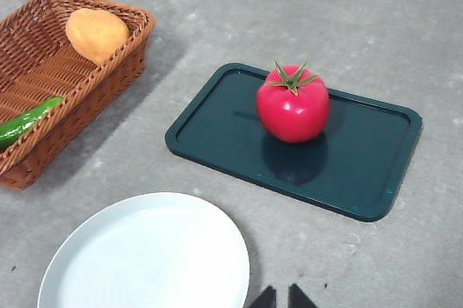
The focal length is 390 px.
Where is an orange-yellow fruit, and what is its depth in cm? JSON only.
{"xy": [96, 32], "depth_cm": 48.0}
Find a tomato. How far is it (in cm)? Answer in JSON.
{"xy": [292, 100], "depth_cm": 39.7}
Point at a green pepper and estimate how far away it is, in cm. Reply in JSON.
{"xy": [8, 131], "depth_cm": 43.7}
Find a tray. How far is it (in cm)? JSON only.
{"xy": [348, 172], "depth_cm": 42.2}
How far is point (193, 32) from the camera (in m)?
0.579
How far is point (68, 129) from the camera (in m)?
0.450
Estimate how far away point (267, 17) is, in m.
0.590
